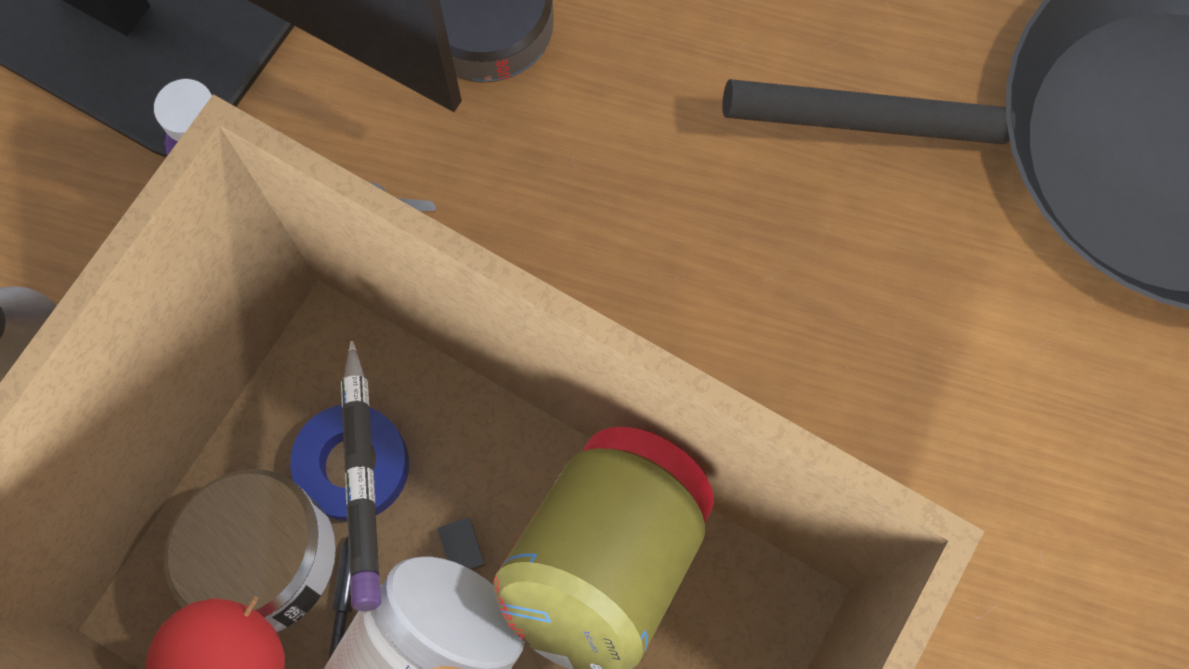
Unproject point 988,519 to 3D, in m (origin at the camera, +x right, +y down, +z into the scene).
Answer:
(0.225, 0.106, 0.754)

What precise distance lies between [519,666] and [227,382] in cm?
22.8

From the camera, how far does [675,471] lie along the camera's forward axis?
24.46 inches

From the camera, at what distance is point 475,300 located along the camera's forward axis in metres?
0.613

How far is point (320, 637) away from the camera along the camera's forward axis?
734 millimetres

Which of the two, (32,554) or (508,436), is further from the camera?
(508,436)

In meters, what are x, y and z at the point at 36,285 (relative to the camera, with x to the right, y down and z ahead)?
(-0.335, -0.029, 0.794)

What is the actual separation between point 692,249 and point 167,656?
14.78 inches

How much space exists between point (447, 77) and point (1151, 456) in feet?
1.491

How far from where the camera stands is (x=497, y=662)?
1.963ft

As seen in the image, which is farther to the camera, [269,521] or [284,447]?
[284,447]

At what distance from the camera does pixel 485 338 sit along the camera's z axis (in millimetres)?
677

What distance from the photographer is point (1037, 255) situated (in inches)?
31.42

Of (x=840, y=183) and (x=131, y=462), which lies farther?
(x=840, y=183)

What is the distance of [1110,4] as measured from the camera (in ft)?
2.712

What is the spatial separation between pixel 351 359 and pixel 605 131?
242 millimetres

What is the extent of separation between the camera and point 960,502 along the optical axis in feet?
2.483
